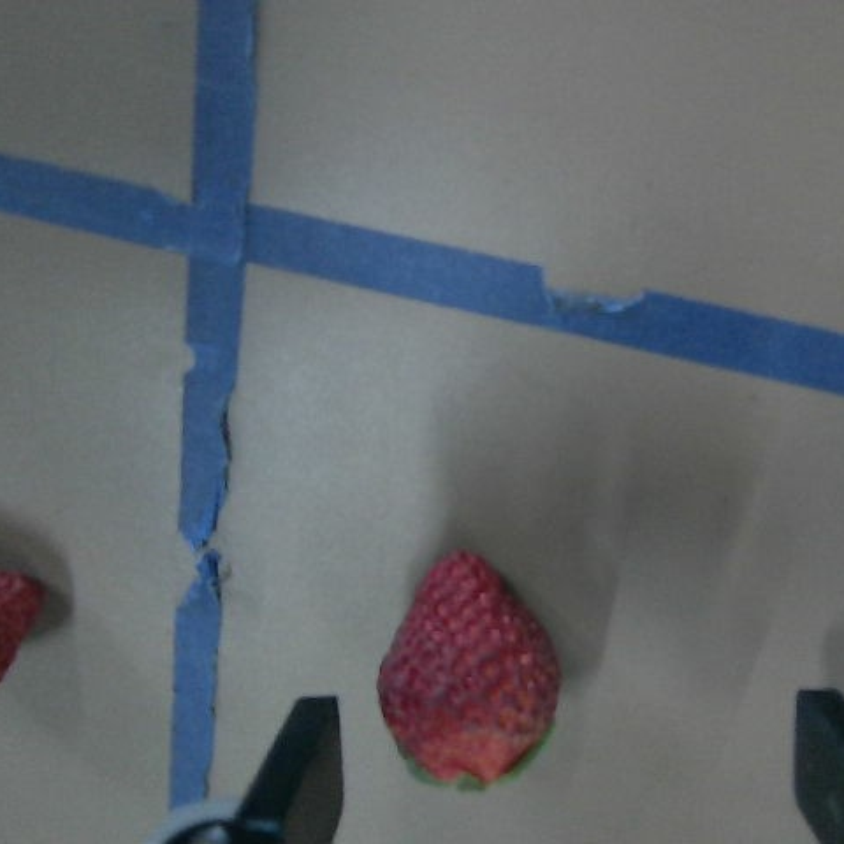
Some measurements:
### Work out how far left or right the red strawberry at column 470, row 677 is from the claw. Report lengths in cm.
left: 1.7

